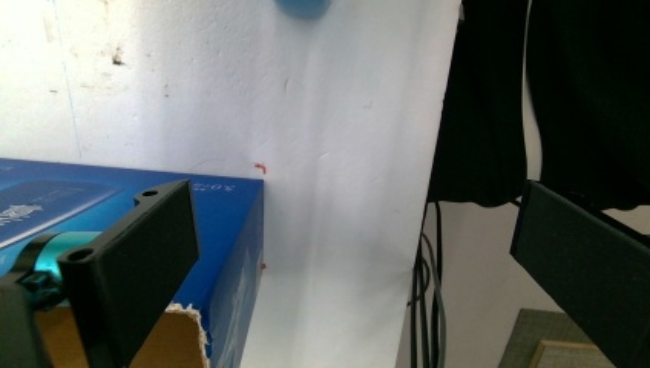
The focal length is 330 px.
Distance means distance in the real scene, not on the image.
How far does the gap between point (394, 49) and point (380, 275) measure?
199mm

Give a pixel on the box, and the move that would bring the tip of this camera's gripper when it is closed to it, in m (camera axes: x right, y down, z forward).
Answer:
(77, 192), offset (-0.174, -0.002, 0.105)

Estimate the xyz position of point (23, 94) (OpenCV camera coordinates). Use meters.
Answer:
(-0.236, -0.071, 0.259)

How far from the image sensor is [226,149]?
276 mm

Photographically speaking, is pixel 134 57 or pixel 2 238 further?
pixel 134 57

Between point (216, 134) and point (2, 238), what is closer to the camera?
point (2, 238)

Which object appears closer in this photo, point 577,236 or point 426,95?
point 577,236

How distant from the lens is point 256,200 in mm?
250

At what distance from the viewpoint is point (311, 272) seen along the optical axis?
0.314m

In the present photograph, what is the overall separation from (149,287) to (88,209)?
16.3 cm

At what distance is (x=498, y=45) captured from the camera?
0.325m

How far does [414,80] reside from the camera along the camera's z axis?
10.32 inches

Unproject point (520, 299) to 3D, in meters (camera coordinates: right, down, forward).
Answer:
(0.630, 0.373, 1.065)

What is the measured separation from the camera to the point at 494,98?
0.338 meters

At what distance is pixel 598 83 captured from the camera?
10.80 inches

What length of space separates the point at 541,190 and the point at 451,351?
124.9 cm

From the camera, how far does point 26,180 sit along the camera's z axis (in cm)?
23.1

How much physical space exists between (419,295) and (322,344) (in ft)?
0.363
